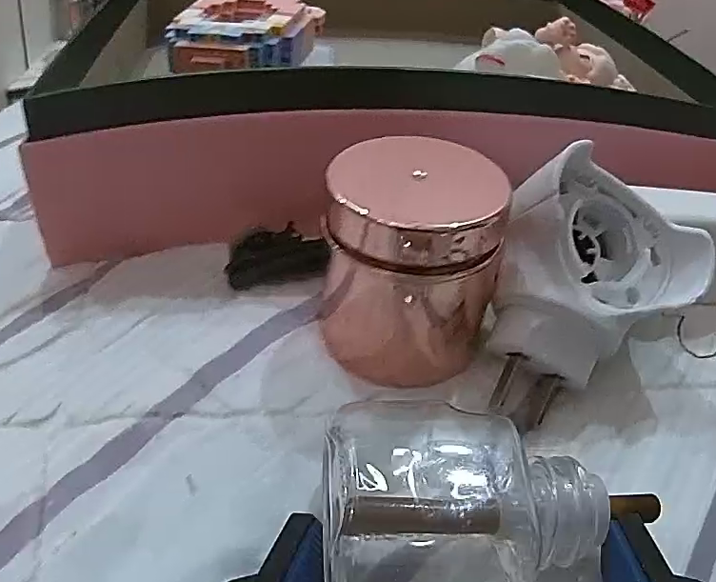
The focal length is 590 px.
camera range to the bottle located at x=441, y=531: 105 mm
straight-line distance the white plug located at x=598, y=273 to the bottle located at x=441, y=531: 89 mm
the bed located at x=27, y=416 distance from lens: 132 mm
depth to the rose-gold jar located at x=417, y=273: 130 mm
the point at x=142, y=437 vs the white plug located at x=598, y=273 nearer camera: the point at x=142, y=437
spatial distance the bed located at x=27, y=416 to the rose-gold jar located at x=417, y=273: 105 mm
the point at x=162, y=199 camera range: 175 mm
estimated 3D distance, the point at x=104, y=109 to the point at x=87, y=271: 52 mm
